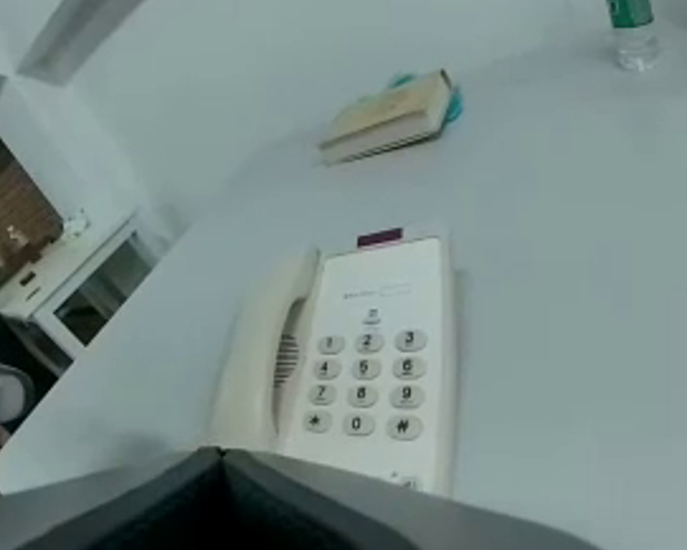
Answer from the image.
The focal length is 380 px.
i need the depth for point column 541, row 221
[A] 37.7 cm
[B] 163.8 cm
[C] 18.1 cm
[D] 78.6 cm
A
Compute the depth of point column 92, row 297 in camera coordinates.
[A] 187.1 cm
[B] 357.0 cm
A
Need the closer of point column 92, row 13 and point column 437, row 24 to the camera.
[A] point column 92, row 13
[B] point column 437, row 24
B
